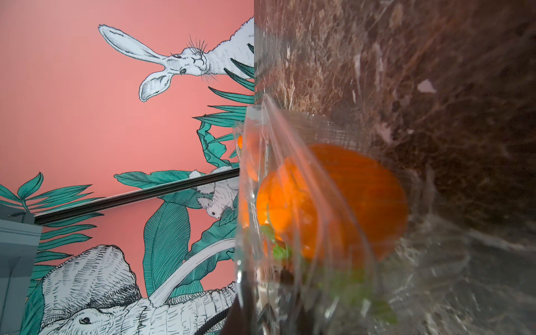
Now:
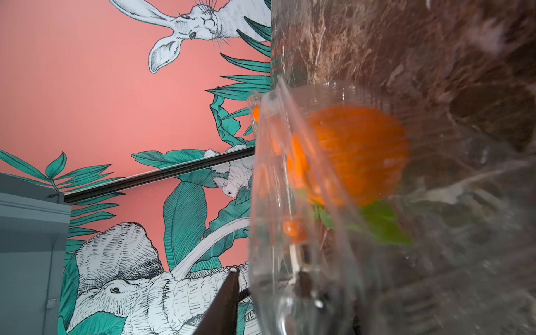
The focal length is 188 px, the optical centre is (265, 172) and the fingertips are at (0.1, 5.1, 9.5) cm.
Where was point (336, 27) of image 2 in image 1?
[302, 91]
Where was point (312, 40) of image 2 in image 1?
[286, 93]
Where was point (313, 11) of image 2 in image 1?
[286, 71]
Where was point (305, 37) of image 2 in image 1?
[281, 88]
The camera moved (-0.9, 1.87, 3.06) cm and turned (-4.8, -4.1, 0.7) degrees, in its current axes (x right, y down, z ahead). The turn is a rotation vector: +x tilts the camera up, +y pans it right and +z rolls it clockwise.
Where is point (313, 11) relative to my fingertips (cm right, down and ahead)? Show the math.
In image 1: (286, 71)
Lens distortion: small
Corrected for the turn = (286, 71) rotated by (4.8, 4.1, -0.7) degrees = (300, 48)
Shift in y = 48 − 11 = 37 px
Pixels from centre = 48 − 172 = -124 px
Depth = (focal length × move down − pixels from centre × move ahead) / shift = (188 × 1.87 − (-124) × 3.06) / 37 = (351.56 − (-379.44)) / 37 = 731 / 37 = 19.8 cm
Right of the camera ≈ 5.1 cm
Down from the camera ≈ -15.8 cm
From the fingertips = (right, down, depth) − fingertips = (5.1, -15.8, 19.8) − (0.1, 5.1, 9.5) = (5.0, -20.9, 10.3) cm
Is that point where the fingertips would close? no
